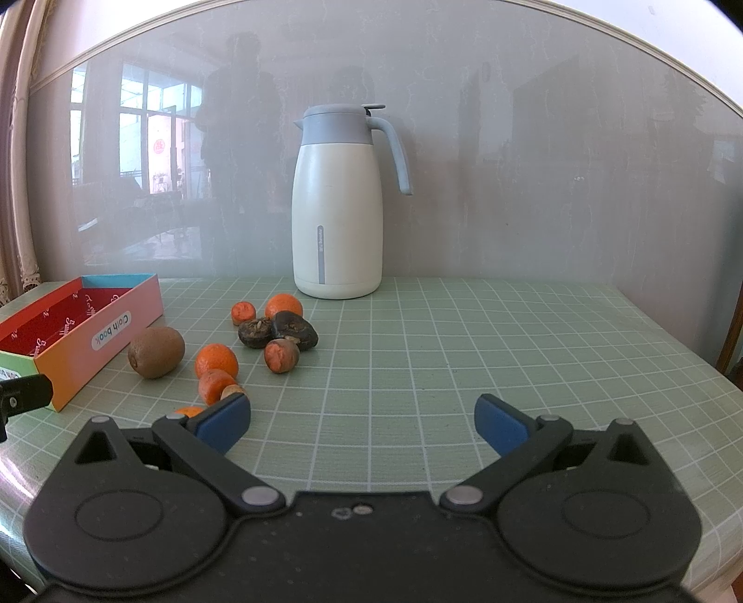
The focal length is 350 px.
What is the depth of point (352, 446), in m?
0.23
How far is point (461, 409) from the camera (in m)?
0.26
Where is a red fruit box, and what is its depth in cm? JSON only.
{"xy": [86, 337], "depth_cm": 26.5}
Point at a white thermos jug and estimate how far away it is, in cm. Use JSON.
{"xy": [336, 197], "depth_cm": 41.8}
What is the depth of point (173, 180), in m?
0.54
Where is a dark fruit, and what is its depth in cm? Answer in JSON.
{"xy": [287, 325], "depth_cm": 33.7}
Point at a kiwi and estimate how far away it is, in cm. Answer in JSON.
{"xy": [158, 348], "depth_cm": 27.5}
